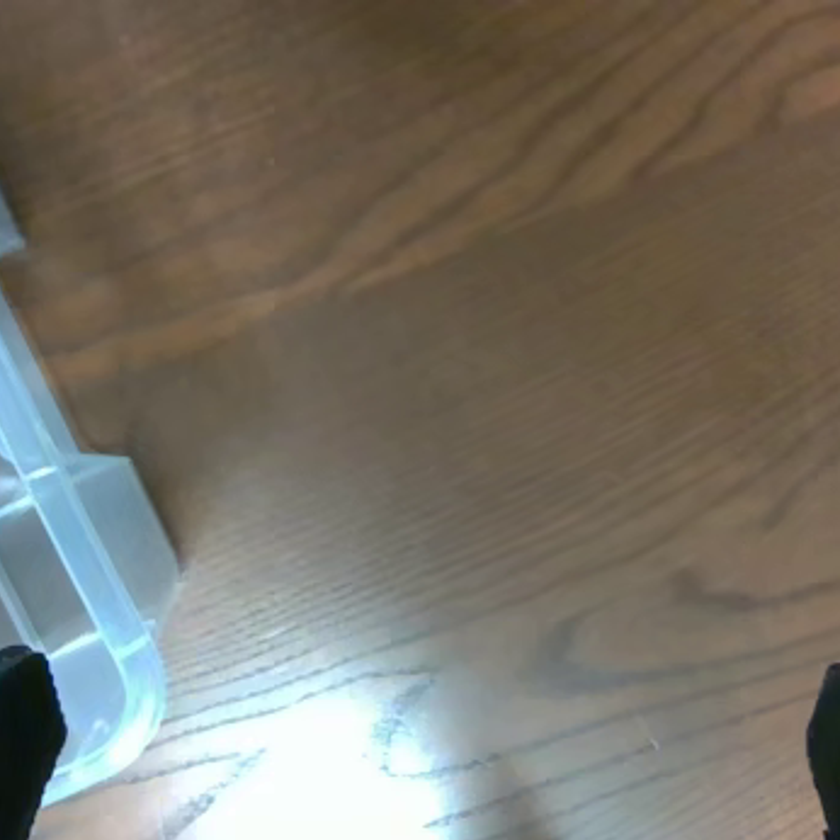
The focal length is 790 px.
[request] Should the TCP slide left or right to align with the container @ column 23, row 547?
[reply] left
[request] what's the forward distance to the container from the fingertips along the gripper's axis
No need to be exact. Spell it out.
[reply] twenty-two centimetres
